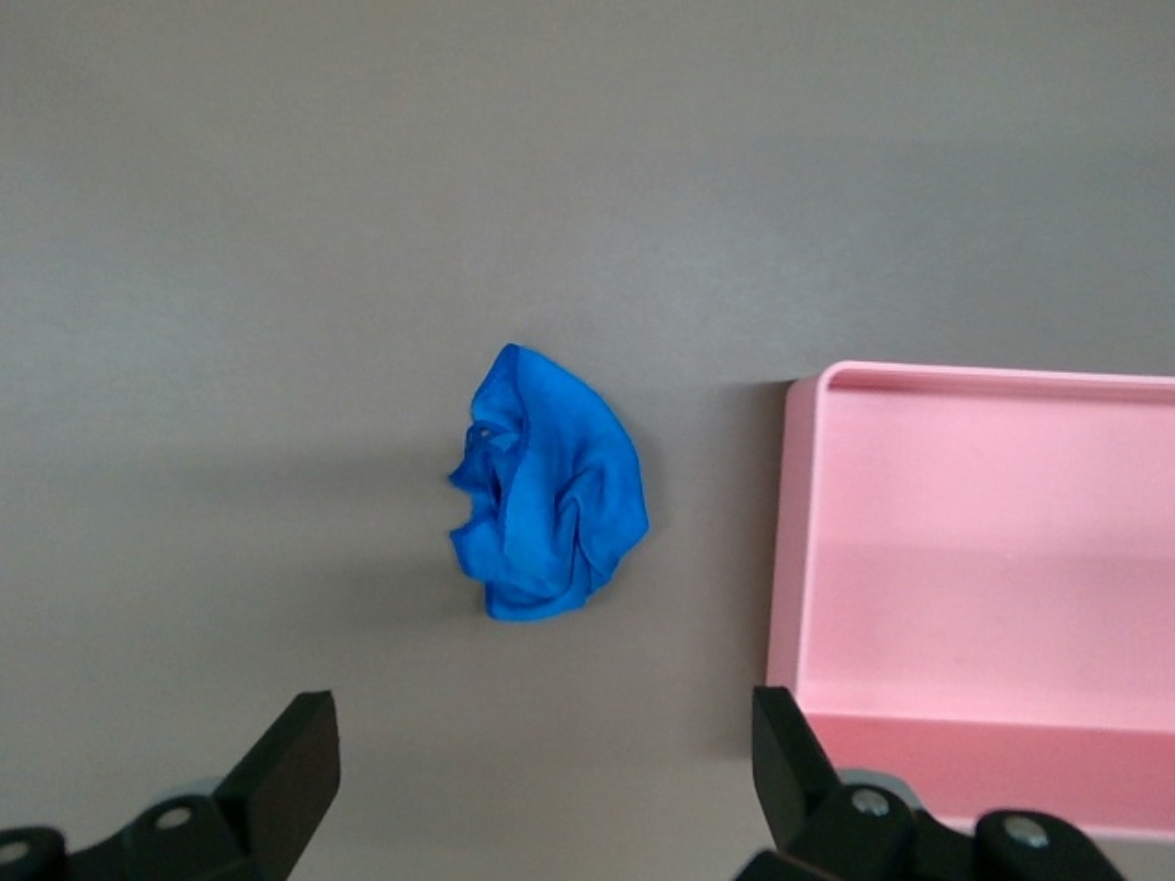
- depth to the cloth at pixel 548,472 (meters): 0.432
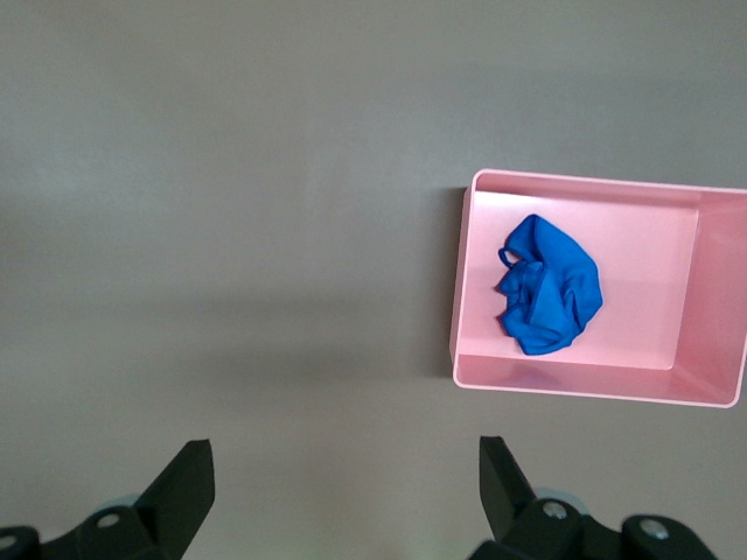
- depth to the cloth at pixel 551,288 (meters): 0.546
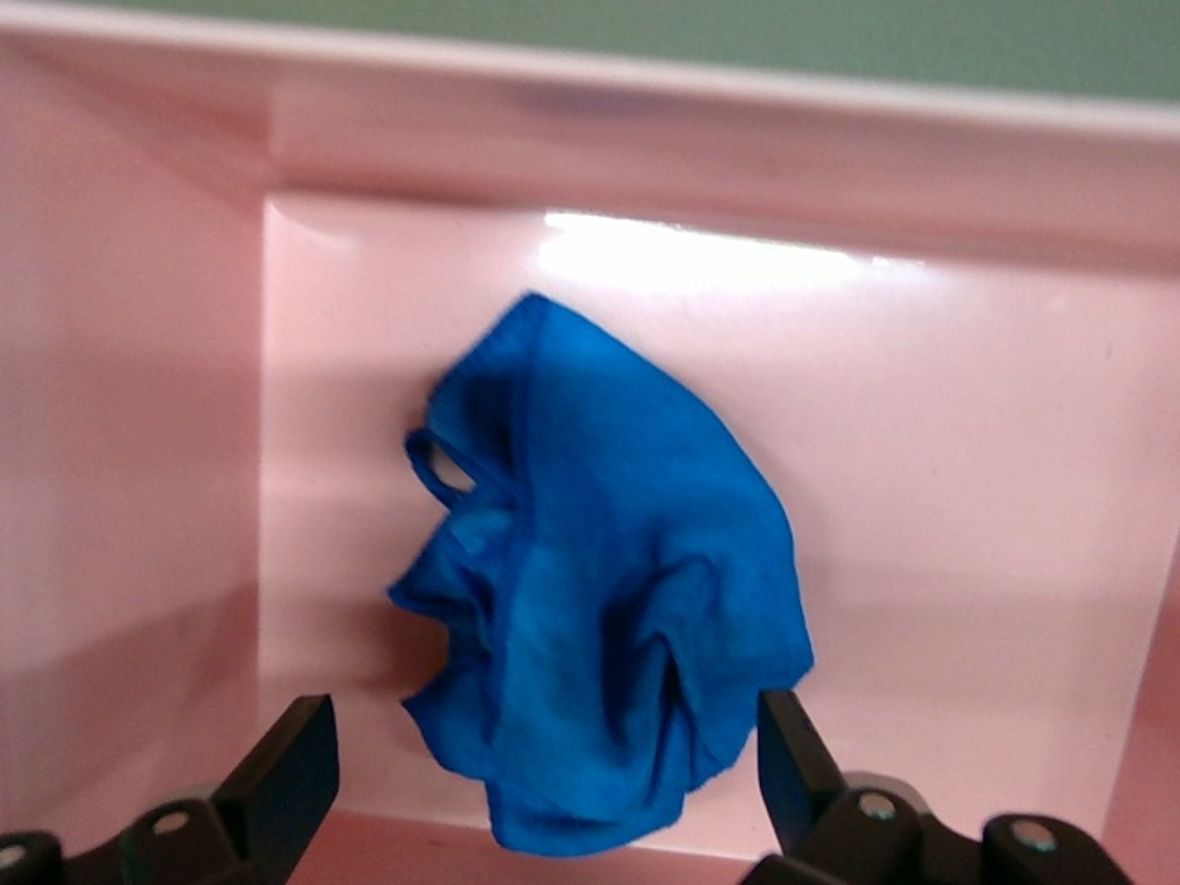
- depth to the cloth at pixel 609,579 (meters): 0.207
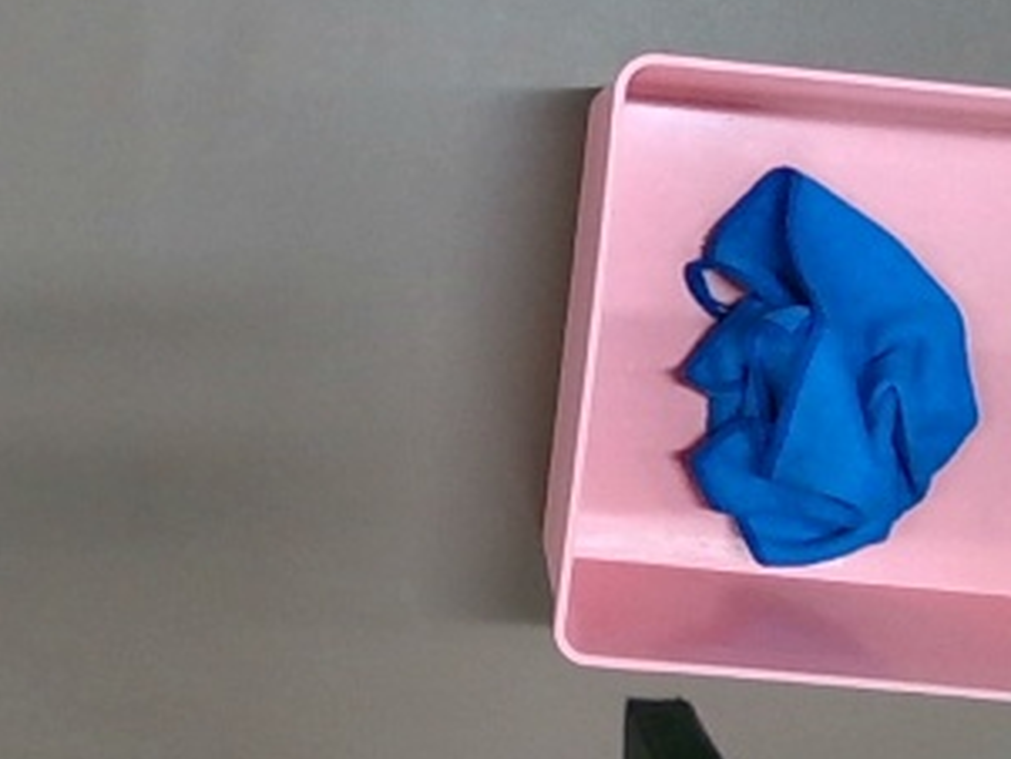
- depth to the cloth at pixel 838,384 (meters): 0.557
